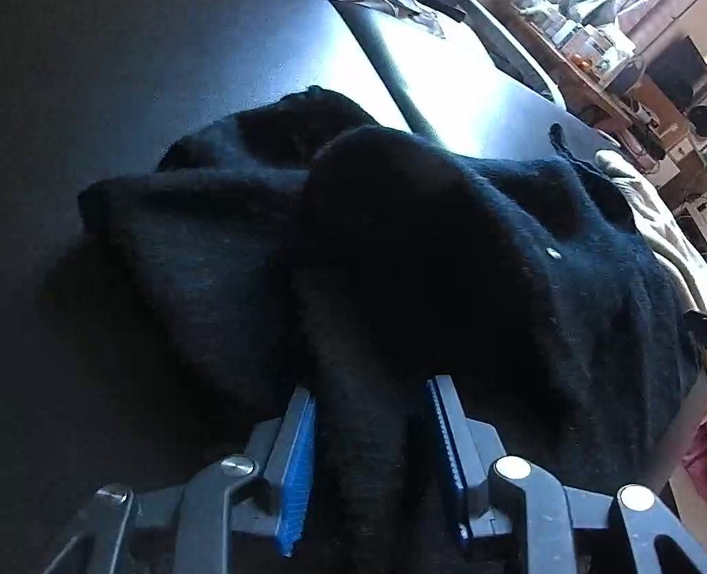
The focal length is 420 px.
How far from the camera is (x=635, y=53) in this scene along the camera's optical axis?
1424 mm

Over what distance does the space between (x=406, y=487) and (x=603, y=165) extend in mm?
650

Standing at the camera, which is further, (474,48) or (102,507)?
(474,48)

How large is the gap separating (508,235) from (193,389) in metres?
0.12

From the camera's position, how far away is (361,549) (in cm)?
10.3

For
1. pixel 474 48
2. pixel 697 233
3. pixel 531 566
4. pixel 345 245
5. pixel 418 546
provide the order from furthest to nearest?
pixel 697 233 → pixel 474 48 → pixel 345 245 → pixel 418 546 → pixel 531 566

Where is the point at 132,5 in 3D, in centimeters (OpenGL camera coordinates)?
(-16.3, 20.1, -22.7)

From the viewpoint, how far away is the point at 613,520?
0.06 metres

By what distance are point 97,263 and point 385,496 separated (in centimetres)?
12.9

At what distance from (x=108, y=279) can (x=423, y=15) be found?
2.988 feet

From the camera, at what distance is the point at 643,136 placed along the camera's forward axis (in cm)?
163.6

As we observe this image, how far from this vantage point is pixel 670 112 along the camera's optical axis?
1738 mm

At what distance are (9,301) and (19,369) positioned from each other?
0.085 feet

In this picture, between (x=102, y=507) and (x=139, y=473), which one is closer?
(x=102, y=507)

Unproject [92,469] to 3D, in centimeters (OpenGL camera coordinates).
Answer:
(-8.2, -5.7, -10.6)

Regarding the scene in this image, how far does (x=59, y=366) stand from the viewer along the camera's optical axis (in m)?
0.12

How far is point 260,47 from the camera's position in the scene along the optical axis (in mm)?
272

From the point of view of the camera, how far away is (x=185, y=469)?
121 millimetres

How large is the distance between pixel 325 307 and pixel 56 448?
101mm

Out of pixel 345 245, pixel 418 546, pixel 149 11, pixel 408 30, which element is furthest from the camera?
pixel 408 30

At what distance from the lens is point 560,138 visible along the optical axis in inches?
21.01

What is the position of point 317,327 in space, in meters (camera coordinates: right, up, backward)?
(-0.011, -0.012, -0.128)

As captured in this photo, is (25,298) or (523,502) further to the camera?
(25,298)
